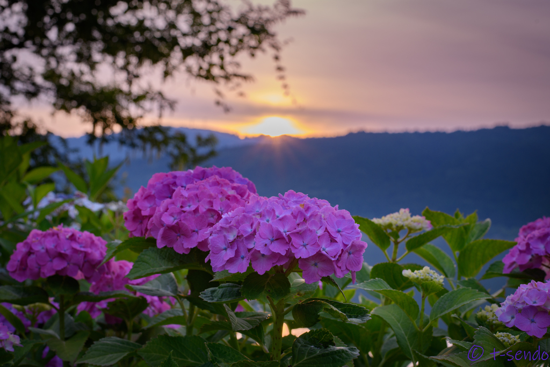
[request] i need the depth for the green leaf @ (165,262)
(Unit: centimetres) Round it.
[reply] 57 centimetres
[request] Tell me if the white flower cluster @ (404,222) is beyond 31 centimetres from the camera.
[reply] Yes
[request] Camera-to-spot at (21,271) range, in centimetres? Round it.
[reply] 73 centimetres
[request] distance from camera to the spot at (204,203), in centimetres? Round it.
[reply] 57 centimetres
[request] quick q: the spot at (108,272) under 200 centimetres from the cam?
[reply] Yes
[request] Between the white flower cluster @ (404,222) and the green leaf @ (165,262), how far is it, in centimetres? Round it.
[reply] 34 centimetres
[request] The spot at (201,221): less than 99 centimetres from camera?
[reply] Yes
